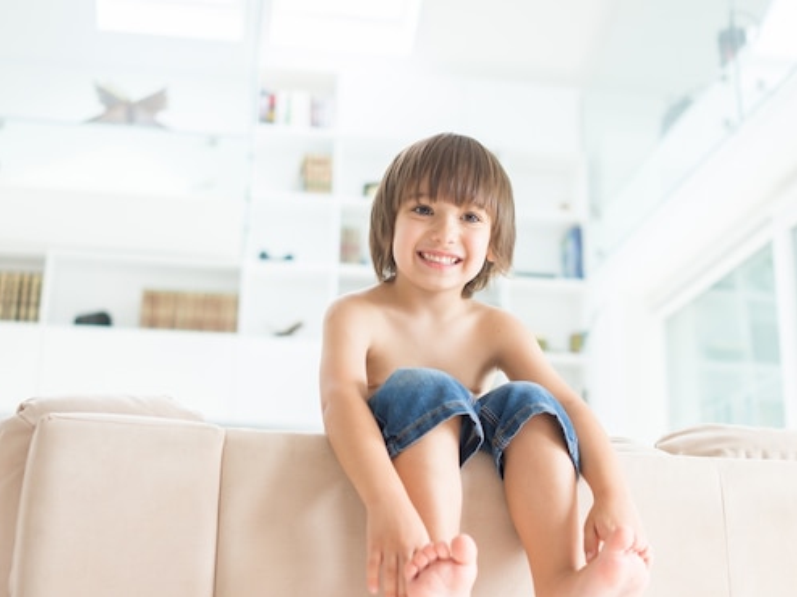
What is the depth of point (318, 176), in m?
5.070
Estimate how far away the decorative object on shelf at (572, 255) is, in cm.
519.9
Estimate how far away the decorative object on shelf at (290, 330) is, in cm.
485.2
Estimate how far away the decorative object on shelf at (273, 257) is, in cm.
494.5
